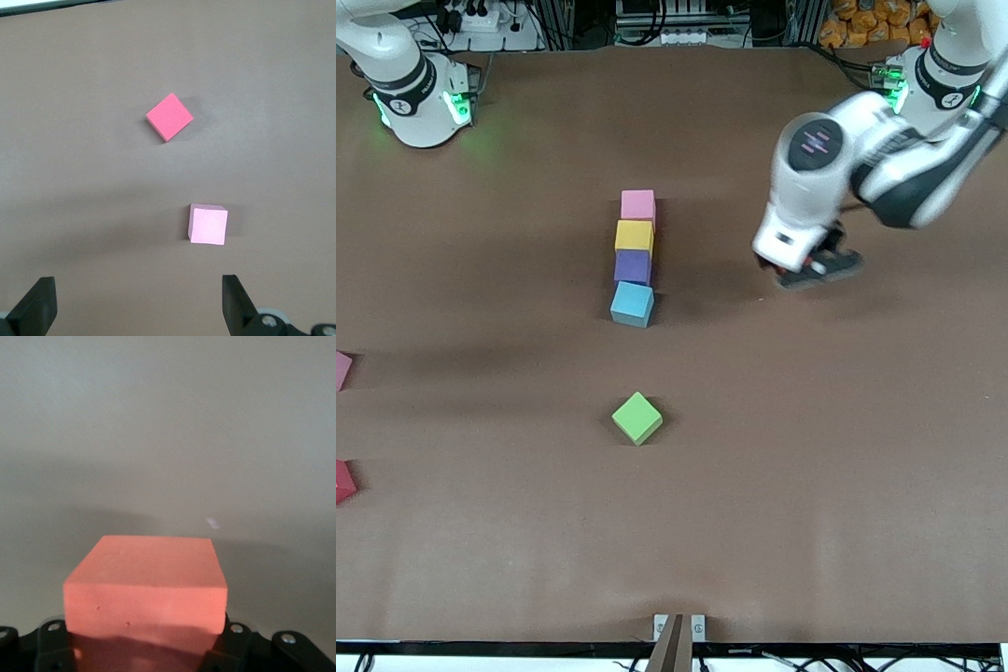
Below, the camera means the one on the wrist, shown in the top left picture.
Query: Looking at this photo, what's the depth of the pink block at pixel (208, 224)?
(a) 501 mm
(b) 1045 mm
(c) 240 mm
Result: a
Query: In which lateral direction, left or right, does the pink block at pixel (208, 224) sit relative to the gripper?
(a) right
(b) left
Result: a
